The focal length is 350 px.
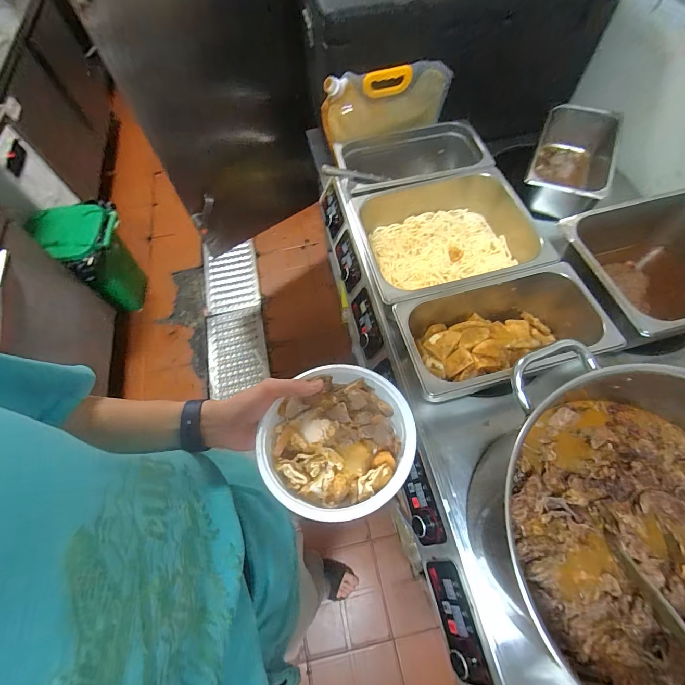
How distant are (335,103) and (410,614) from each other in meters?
1.531

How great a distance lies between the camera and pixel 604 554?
0.424 metres

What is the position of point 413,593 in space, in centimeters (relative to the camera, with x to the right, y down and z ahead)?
(24.6, 87.7, 120.7)

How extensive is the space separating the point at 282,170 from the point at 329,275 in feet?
1.965

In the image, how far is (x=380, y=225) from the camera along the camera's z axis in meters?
0.764

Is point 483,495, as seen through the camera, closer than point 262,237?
Yes

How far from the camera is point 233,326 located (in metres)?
1.825

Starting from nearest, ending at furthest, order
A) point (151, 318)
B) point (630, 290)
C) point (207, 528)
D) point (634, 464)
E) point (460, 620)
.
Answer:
point (207, 528)
point (634, 464)
point (460, 620)
point (630, 290)
point (151, 318)

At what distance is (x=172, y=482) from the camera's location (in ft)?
1.029

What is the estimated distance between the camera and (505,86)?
892 mm

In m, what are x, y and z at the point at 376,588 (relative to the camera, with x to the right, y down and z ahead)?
(0.118, 0.867, 1.219)

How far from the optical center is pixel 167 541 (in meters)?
0.271

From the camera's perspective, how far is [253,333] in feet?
5.866

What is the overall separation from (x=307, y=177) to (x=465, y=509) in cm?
161.2

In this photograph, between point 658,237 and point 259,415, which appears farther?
point 658,237

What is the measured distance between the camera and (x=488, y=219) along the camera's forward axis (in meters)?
0.751

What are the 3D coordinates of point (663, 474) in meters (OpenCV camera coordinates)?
(0.424, 0.174, 0.456)

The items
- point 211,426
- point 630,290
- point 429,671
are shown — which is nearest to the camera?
point 211,426

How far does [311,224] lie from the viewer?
203.6cm

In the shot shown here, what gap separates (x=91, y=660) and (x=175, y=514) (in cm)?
12.4

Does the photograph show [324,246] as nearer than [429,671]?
No

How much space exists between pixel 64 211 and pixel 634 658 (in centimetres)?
214.5

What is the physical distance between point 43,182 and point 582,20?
217.7 cm
